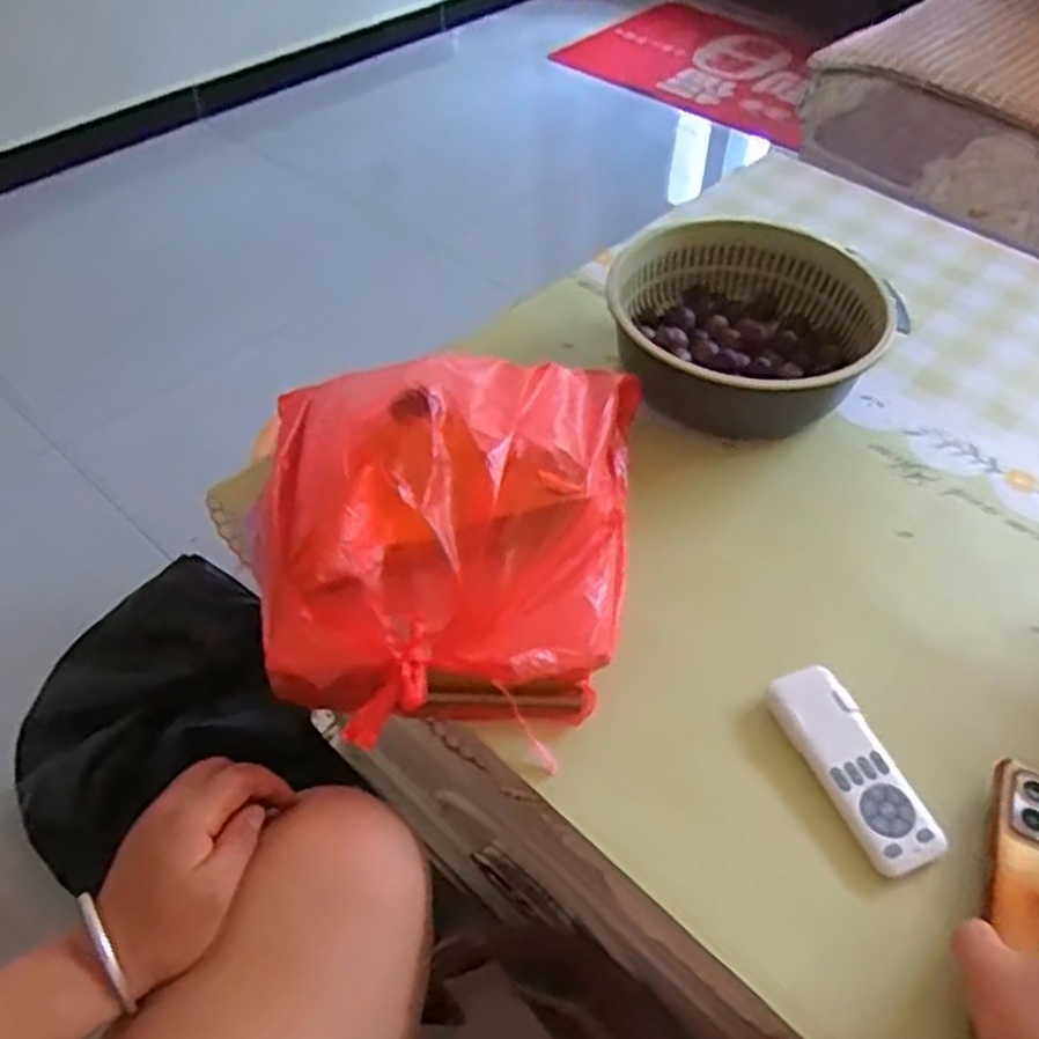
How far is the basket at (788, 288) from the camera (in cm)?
77.6
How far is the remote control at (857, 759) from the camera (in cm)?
52.8
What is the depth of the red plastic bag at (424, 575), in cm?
58.9
